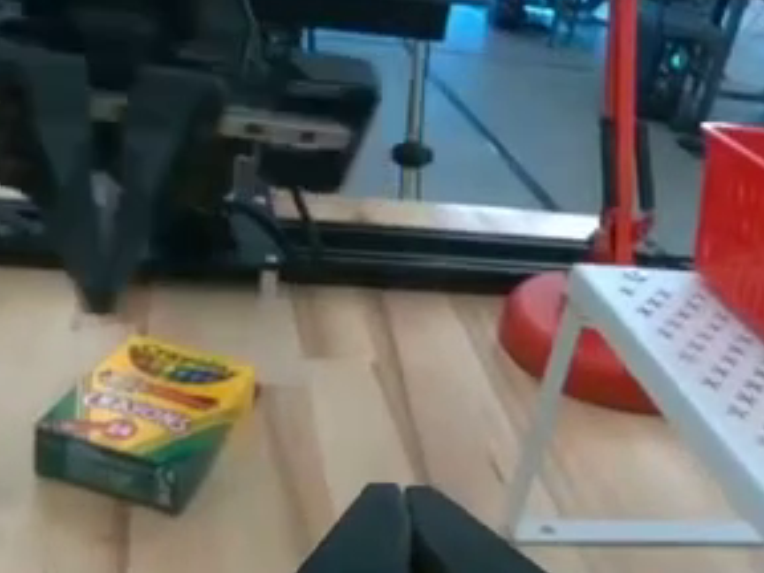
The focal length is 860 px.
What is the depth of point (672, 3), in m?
4.349
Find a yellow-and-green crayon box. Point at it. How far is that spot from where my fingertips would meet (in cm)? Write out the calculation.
Where the fingertips would meet: pixel (415, 519), depth ~ 10.9 cm
Yellow-and-green crayon box: pixel (131, 436), depth ~ 39.0 cm
Forward = object depth - fingertip depth = 39.0 - 10.9 = 28.1 cm
Right of the fingertips ~ -10.2 cm
Down from the fingertips ~ 1.0 cm
Straight-line distance = sqrt(forward**2 + right**2 + down**2) = sqrt(28.1**2 + (-10.2)**2 + 1.0**2) = 29.9 cm
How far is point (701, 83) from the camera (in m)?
4.292
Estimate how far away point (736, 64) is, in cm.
441.9
